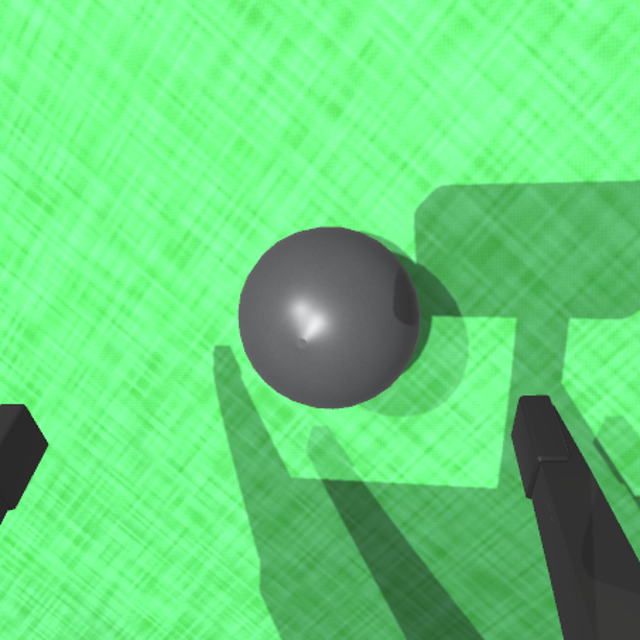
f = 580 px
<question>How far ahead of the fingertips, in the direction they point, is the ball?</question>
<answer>2.9 cm</answer>
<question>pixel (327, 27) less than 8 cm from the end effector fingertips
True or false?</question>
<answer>False</answer>
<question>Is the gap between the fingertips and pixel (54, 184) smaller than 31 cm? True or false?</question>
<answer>True</answer>
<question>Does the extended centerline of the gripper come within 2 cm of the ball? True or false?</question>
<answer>True</answer>
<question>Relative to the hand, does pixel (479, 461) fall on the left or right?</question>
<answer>Right</answer>
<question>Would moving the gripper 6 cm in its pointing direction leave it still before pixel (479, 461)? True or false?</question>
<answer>False</answer>
